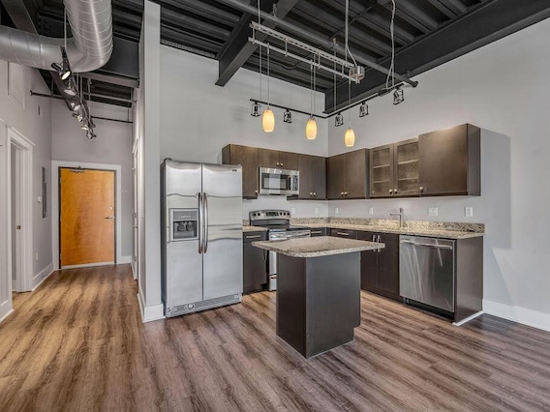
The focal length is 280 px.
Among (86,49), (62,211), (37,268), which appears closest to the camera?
(86,49)

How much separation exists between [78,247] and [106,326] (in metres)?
3.81

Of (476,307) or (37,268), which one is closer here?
(476,307)

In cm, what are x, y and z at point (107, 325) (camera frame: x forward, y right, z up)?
(308, -184, -132)

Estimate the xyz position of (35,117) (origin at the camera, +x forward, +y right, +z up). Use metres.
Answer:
(4.60, -3.95, 1.46)

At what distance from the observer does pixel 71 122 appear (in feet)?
19.2

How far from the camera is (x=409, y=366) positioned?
2.26 m

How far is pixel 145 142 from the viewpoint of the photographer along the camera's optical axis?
3252 millimetres

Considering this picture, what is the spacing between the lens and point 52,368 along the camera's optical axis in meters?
2.24

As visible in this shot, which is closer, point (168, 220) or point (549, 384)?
point (549, 384)

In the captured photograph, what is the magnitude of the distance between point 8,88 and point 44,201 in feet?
7.95

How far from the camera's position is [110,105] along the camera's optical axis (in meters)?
6.22

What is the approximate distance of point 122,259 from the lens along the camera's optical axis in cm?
642

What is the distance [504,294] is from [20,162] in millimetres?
6824

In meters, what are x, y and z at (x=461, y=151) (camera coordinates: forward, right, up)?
(3.31, 2.23, 0.65)

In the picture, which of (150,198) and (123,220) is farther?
(123,220)

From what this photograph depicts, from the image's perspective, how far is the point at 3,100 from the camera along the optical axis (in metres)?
3.32

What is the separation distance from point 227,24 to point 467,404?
4.46 m

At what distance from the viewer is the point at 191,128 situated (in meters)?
4.31

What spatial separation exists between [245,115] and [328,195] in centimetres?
213

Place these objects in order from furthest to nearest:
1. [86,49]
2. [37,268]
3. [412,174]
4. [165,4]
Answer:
[37,268], [412,174], [165,4], [86,49]

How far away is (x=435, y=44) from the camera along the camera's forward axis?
360 centimetres

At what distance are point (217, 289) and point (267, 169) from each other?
2046mm
